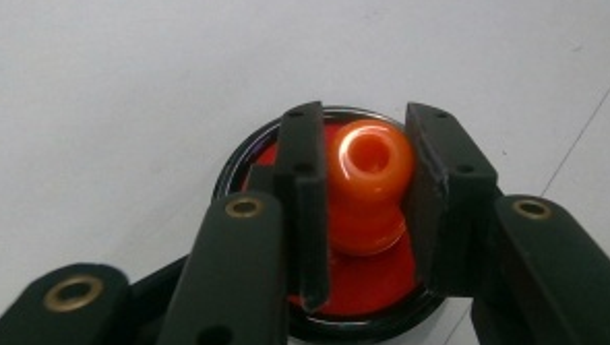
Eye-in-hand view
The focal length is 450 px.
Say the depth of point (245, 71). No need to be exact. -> 15 cm.
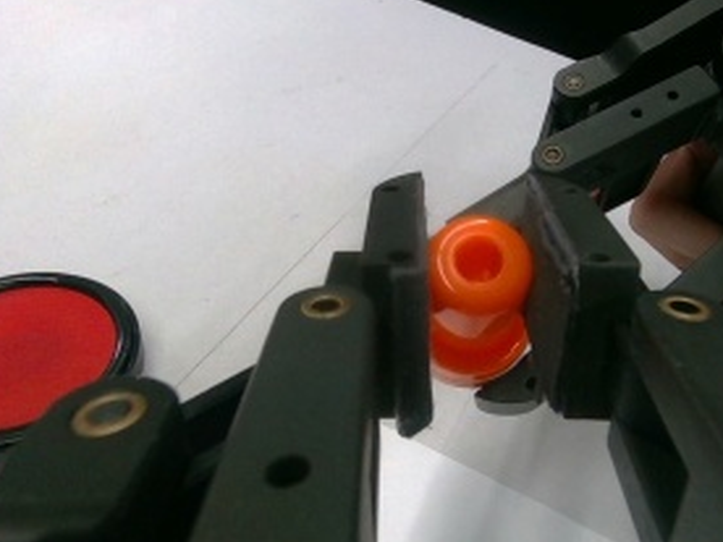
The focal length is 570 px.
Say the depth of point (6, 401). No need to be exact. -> 18 cm.
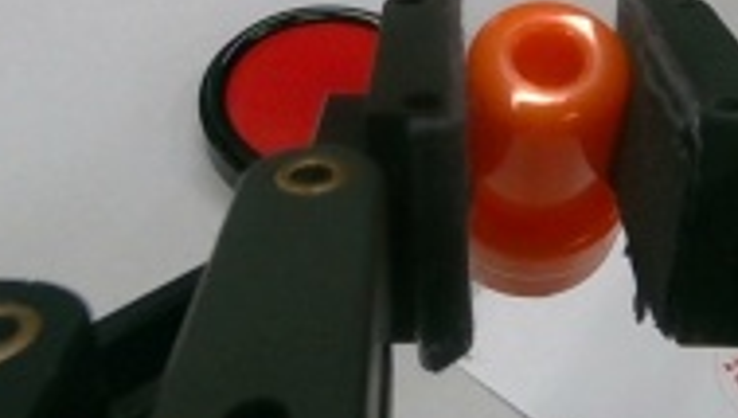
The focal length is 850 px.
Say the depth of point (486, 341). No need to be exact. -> 20 cm.
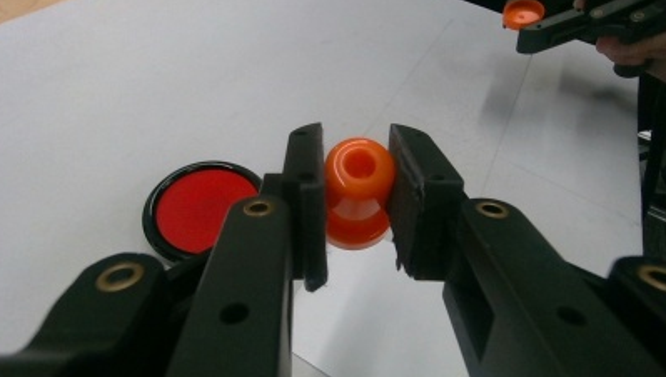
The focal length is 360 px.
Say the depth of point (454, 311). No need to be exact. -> 8 cm.
